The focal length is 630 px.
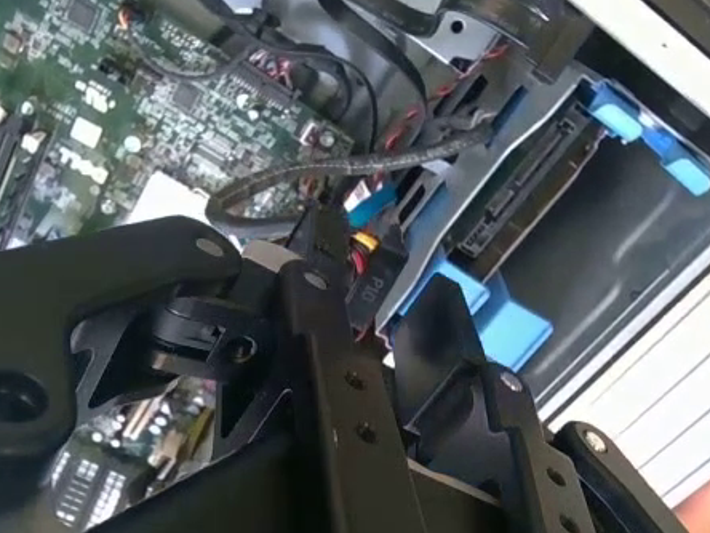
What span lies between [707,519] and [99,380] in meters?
0.645

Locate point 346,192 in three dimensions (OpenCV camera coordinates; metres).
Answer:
(-0.004, -0.035, 0.308)

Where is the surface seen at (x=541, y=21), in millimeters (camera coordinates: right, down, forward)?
(43, -56, 147)

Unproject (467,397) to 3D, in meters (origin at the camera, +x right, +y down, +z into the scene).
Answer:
(0.021, 0.024, 0.115)

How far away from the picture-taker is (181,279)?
0.099 m

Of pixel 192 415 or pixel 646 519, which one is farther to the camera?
pixel 192 415

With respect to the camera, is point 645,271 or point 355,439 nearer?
point 355,439

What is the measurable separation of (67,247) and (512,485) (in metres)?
0.073

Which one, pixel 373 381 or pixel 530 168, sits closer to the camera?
pixel 373 381

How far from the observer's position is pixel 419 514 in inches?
2.83

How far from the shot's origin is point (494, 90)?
9.54 inches

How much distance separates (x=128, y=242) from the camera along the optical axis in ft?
0.322

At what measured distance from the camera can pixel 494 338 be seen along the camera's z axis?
0.762ft

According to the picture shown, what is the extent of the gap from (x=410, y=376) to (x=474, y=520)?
50 millimetres

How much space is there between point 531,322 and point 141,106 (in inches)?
8.82

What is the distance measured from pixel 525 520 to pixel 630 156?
0.226 meters

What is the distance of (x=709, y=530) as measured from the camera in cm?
57.9

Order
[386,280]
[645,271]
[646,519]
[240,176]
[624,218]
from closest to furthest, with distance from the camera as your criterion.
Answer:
[646,519] → [386,280] → [645,271] → [624,218] → [240,176]

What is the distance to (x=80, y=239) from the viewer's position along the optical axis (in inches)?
3.65

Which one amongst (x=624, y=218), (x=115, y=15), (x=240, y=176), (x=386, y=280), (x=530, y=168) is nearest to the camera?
(x=386, y=280)

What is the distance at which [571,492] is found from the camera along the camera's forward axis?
0.090 meters

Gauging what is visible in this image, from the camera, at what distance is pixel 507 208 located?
8.37 inches

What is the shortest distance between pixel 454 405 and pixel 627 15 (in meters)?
0.118
